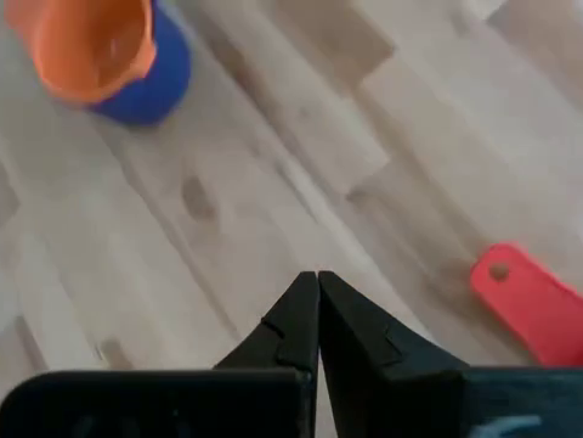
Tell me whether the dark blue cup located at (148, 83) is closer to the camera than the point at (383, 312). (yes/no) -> No.
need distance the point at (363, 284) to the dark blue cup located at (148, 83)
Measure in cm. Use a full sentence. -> The Euclidean distance from the point at (363, 284) to the dark blue cup located at (148, 83) measures 16.8 cm.
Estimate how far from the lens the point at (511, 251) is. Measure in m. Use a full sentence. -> The point at (511, 251) lies at roughly 0.203 m from the camera.
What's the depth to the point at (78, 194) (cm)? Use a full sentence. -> From where the picture was taken, the point at (78, 194) is about 27.8 cm away.
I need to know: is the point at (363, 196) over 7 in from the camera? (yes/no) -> Yes.
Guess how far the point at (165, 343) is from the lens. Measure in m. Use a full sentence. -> The camera sees the point at (165, 343) at a depth of 0.246 m.
